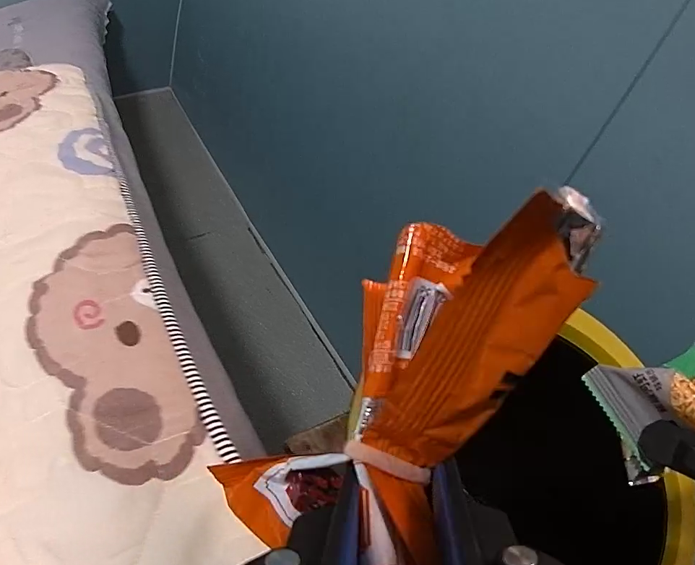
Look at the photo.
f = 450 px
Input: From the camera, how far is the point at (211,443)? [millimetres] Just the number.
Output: 220
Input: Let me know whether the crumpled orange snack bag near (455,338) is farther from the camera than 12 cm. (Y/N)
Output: N
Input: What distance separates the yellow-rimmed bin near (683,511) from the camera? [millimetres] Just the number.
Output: 223
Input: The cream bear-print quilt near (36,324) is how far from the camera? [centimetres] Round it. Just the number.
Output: 23
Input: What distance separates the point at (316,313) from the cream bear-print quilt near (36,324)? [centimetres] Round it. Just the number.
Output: 70
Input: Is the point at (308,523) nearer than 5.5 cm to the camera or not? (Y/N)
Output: N
